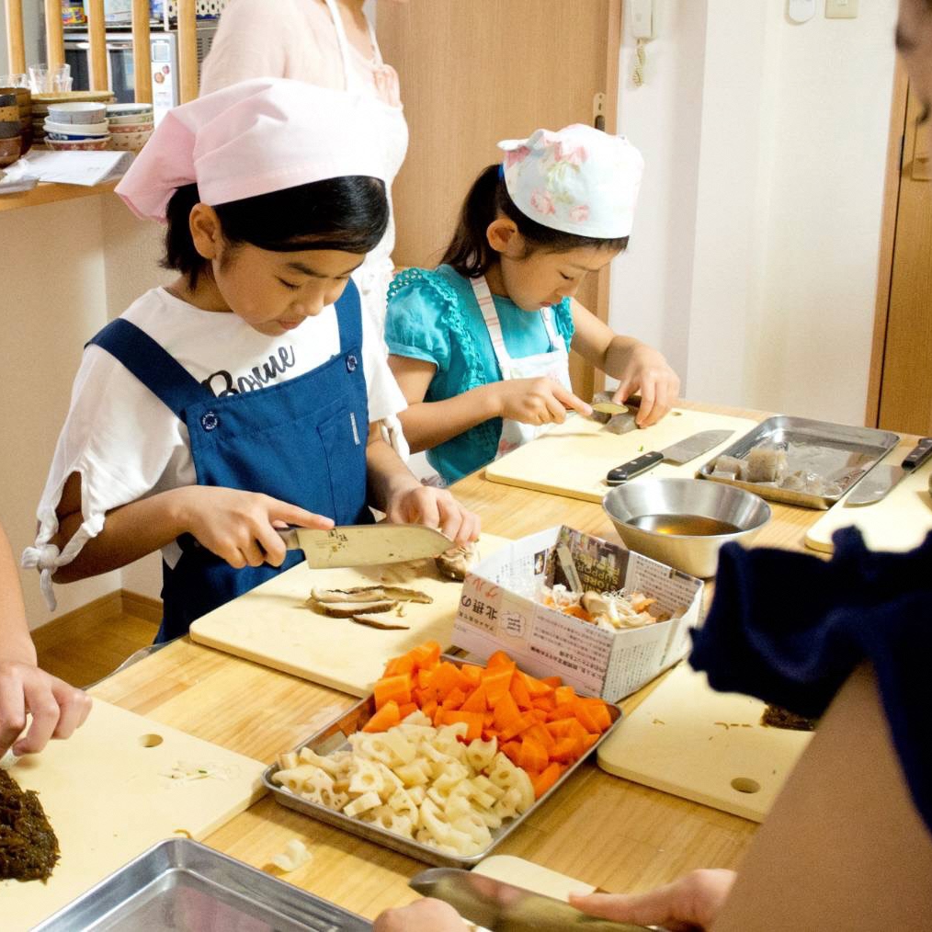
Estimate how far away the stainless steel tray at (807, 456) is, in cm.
183.2
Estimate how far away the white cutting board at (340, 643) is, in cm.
128.2
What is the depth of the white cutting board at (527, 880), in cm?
89.2
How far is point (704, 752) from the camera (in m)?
1.048
